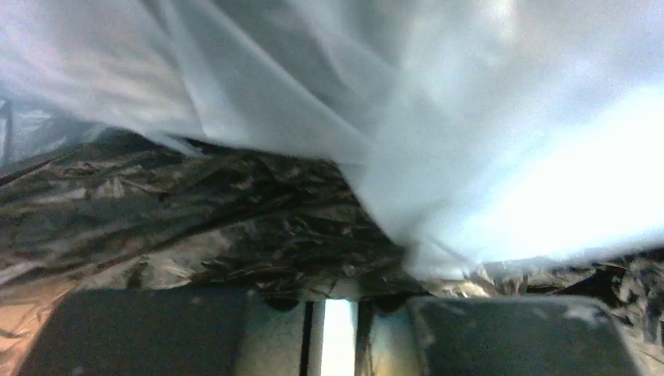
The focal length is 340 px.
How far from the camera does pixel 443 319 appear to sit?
0.037 metres

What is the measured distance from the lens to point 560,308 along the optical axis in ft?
0.107

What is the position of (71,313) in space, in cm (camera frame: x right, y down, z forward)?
(-2.6, 1.2, 3.3)

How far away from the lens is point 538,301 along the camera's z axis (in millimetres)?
33

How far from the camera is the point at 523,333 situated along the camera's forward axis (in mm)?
31

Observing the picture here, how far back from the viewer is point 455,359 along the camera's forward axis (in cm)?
3.4

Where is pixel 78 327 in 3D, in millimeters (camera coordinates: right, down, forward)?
(-24, 13, 32)

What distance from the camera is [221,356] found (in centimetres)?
3.4

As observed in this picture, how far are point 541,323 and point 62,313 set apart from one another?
1.82 inches

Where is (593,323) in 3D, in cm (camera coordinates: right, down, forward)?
(2.4, 1.3, 3.2)

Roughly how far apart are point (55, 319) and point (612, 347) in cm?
5.2

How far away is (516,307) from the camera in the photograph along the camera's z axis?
0.033 meters

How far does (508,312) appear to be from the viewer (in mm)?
33

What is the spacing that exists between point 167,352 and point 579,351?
3.8cm

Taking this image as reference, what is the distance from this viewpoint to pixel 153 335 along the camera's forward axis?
1.24 inches
